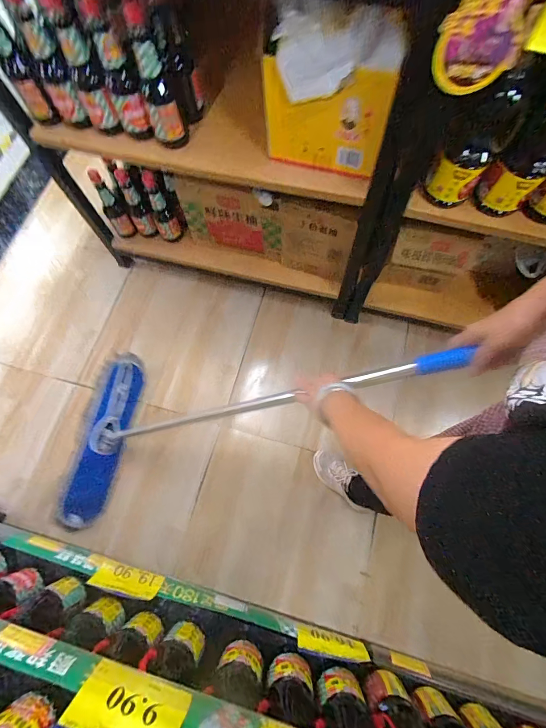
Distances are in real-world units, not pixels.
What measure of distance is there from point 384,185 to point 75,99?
814mm

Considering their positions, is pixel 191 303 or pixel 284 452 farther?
pixel 191 303

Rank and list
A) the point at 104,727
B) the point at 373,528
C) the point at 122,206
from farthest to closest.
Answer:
the point at 122,206, the point at 373,528, the point at 104,727

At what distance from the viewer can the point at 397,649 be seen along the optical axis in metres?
0.97

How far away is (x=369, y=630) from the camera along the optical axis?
1009mm

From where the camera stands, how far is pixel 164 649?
0.78 m

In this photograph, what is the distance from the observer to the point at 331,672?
0.81 metres

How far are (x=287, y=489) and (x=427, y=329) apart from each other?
892 millimetres

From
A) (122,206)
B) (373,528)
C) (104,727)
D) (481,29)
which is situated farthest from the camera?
(122,206)

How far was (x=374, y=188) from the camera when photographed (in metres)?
0.82

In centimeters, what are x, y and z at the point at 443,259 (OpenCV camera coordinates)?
(53.9, -33.1, 105.1)

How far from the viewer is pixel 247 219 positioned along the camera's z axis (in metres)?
1.17

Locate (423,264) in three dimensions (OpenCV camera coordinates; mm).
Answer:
(493, -326, 1094)

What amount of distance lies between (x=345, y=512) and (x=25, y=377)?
143.7cm

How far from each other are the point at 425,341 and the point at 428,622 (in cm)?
99.9

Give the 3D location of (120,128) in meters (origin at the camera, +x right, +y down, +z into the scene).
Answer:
(-0.429, -0.663, 0.938)

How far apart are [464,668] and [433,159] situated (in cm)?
132.7

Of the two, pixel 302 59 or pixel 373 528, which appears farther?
pixel 373 528

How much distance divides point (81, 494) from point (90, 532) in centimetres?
14.1

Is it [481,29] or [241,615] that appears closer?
[481,29]

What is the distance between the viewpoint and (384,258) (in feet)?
3.52

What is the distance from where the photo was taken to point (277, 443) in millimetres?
1243

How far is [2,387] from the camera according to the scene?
1419mm
